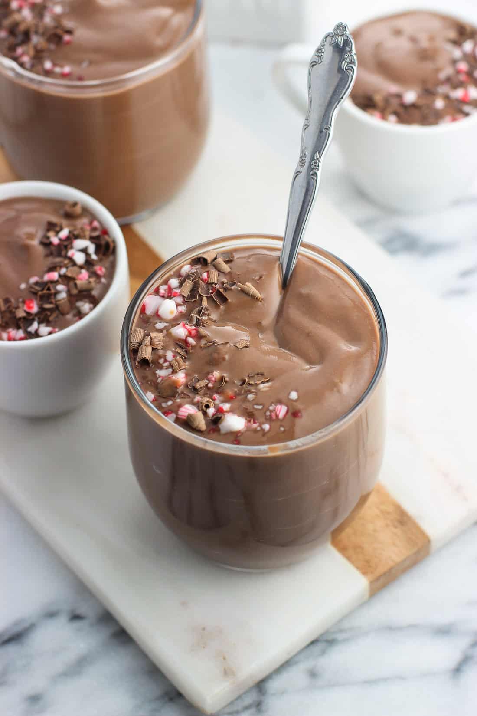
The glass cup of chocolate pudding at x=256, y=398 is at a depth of 404mm.
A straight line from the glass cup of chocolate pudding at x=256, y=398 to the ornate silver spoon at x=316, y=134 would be 85mm long.
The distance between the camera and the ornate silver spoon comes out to 420mm.
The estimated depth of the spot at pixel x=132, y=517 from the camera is 475mm.
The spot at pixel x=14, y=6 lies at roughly 539mm from the camera.
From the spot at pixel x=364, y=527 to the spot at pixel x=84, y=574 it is 98mm.
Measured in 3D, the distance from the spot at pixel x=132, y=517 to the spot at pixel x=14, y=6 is 213mm.
